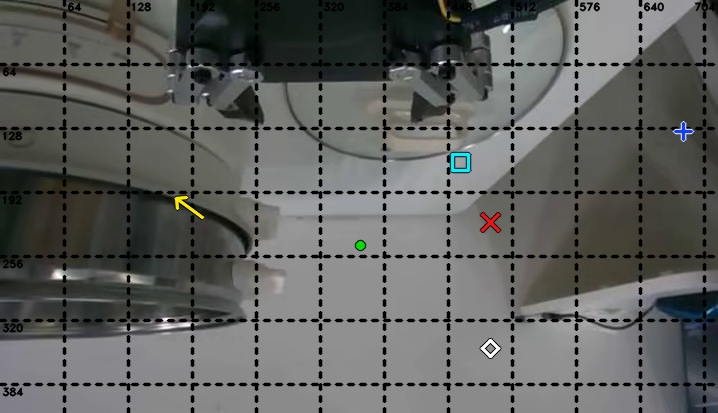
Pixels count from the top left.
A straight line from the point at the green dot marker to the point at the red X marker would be 28 centimetres long.
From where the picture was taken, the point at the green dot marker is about 71 centimetres away.
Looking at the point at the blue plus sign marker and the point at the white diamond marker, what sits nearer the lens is the point at the white diamond marker.
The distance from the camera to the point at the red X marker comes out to 77 centimetres.
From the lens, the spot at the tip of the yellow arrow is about 26 centimetres away.
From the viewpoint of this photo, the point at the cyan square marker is 55 centimetres away.
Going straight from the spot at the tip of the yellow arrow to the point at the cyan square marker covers 41 centimetres.
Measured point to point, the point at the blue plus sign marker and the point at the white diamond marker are 78 centimetres apart.
